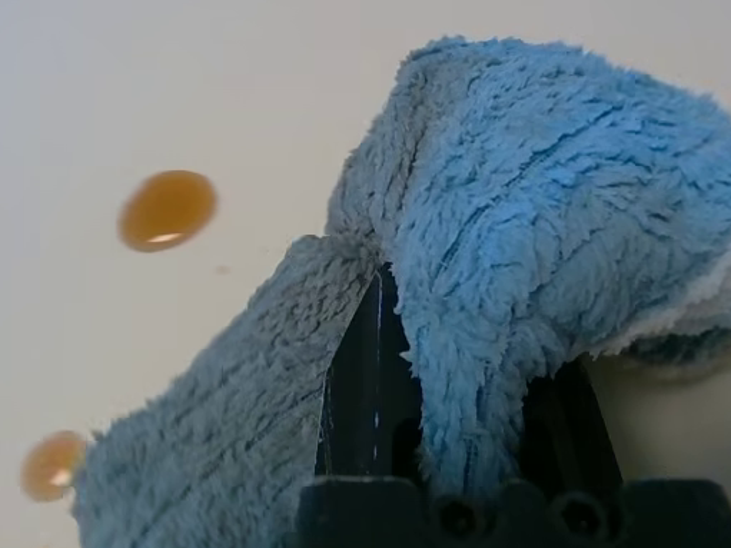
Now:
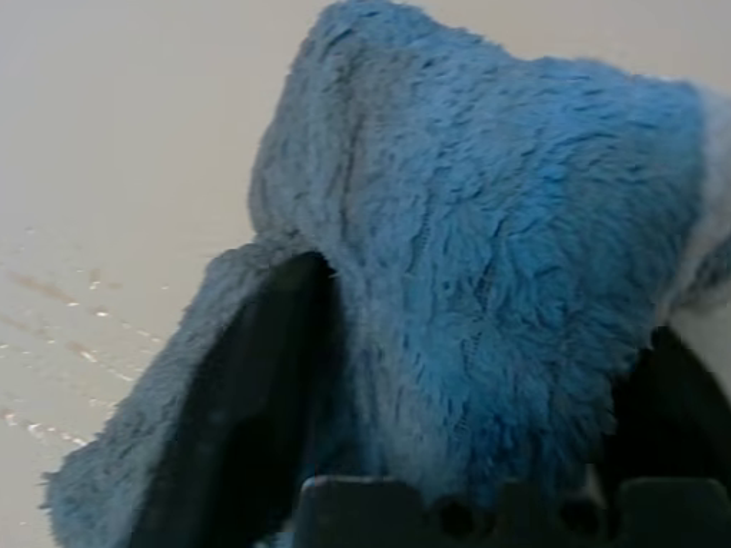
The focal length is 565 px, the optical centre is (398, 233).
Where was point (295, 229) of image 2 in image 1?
moved
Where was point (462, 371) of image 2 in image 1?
moved
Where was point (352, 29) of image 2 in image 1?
moved
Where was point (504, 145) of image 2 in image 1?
moved
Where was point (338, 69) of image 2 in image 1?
moved
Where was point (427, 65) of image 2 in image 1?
moved
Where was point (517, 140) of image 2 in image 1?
moved
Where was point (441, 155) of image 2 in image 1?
moved
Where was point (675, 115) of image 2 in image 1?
moved
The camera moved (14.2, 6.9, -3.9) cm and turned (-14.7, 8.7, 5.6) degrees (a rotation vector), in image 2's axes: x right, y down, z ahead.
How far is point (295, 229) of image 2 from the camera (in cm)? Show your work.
Same point in image 1: it moved, so can't triangulate
Estimated depth ≈ 11.2 cm
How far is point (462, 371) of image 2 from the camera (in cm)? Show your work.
Same point in image 1: it moved, so can't triangulate
Estimated depth ≈ 8.1 cm
